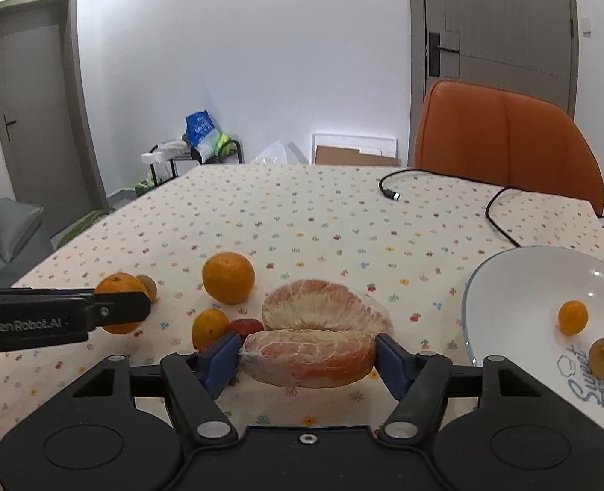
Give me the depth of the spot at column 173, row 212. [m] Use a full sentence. The z-distance from the camera to the spot at column 173, row 212 is 0.39 m.
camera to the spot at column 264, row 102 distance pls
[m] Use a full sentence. The depth of the spot at column 264, row 102 is 1.71 m.
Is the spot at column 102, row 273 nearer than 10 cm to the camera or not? no
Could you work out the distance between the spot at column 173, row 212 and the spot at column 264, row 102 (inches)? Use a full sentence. The 3D distance between the spot at column 173, row 212 and the spot at column 264, row 102 comes to 60 in.
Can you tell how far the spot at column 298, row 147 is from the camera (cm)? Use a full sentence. In this image, the depth of the spot at column 298, row 147 is roughly 179 cm.
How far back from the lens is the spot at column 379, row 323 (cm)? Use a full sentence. In camera coordinates, the spot at column 379, row 323 has a depth of 19 cm.
